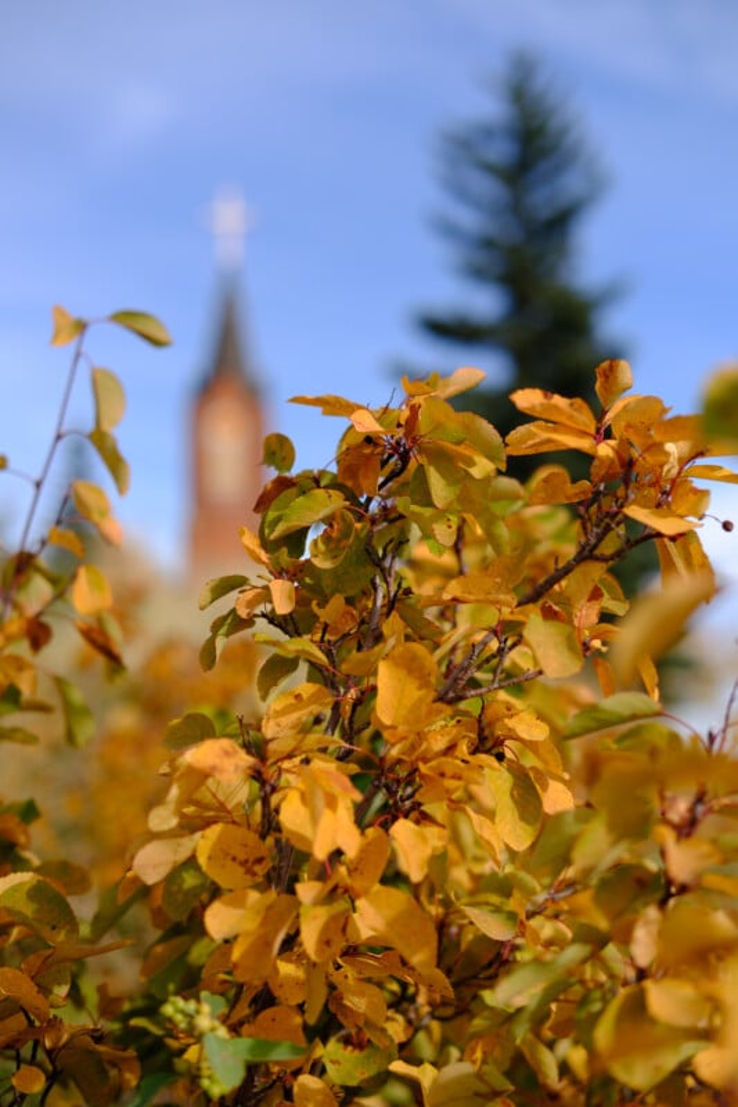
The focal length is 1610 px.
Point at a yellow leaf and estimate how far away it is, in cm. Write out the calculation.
Pixel: (657, 623)
Opposite edges: (614, 670), (702, 574)
Apparent size = sqrt((702 - 614)^2 + (670 - 574)^2) = 130 px
True size ≈ 4.9 cm
Depth = focal length * true size / apparent size = 1610 * 4.9 / 130 = 60.7 cm
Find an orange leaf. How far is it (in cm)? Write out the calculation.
Pixel: (231, 855)
Opposite edges: (200, 839), (265, 872)
Apparent size = sqrt((265 - 200)^2 + (872 - 839)^2) = 73 px
True size ≈ 3.4 cm
Depth = focal length * true size / apparent size = 1610 * 3.4 / 73 = 75.0 cm
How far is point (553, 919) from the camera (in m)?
0.895
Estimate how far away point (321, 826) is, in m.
0.680
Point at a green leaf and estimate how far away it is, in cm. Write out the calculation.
Pixel: (640, 1042)
Opposite edges: (603, 1014), (676, 1067)
Apparent size = sqrt((676 - 603)^2 + (1067 - 1014)^2) = 90 px
True size ≈ 3.5 cm
Depth = focal length * true size / apparent size = 1610 * 3.5 / 90 = 62.6 cm
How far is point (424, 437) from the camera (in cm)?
81.5
